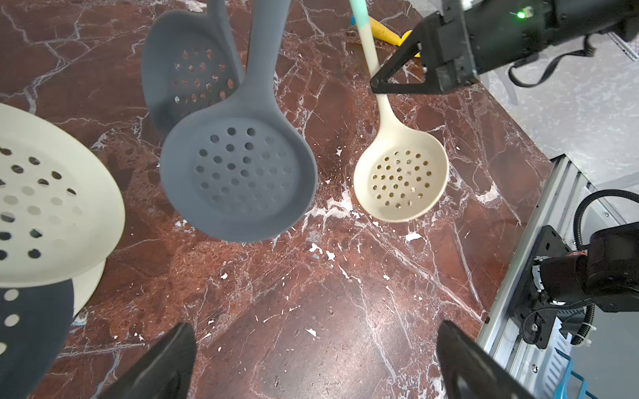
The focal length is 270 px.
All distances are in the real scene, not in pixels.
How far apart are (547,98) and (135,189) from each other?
76.5cm

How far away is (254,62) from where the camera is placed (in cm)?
13.9

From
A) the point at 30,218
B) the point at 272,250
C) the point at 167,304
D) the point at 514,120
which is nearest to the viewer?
the point at 30,218

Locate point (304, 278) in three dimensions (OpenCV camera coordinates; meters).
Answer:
(-0.017, 0.086, 0.322)

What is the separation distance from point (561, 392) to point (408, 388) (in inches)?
8.64

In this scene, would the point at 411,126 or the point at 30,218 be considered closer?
the point at 30,218

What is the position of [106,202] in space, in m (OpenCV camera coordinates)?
(-0.145, 0.001, 0.182)

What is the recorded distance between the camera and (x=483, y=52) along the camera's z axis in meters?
0.226

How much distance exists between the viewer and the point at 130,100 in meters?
0.311

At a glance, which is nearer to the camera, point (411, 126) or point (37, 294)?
point (37, 294)

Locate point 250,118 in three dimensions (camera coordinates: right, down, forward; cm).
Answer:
(-4.2, -4.7, 16.1)

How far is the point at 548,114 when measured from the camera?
1.899 ft

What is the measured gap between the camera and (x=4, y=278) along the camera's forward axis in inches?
4.72

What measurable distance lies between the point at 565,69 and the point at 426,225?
1.445 feet

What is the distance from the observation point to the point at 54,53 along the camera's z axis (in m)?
0.296

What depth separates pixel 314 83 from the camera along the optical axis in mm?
414

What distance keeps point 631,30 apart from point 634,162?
0.524 meters

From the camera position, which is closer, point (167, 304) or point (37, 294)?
point (37, 294)

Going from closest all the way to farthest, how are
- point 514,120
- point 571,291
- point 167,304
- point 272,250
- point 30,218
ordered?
1. point 30,218
2. point 167,304
3. point 272,250
4. point 571,291
5. point 514,120

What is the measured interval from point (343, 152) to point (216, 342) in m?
0.271

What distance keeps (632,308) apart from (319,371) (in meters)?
0.393

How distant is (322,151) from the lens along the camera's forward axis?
1.254 feet

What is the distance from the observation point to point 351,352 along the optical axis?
1.036 feet
